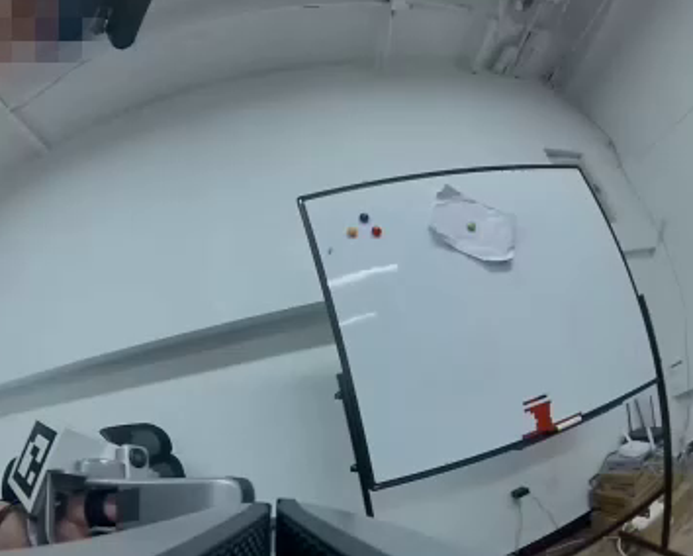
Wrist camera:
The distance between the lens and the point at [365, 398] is 74.5 centimeters.
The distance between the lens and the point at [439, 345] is 82.3 centimeters.
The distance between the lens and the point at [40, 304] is 103.1 centimeters.
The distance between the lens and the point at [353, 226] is 94.2 centimeters.
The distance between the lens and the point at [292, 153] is 155.6 centimeters.
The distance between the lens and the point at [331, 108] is 173.1 centimeters.
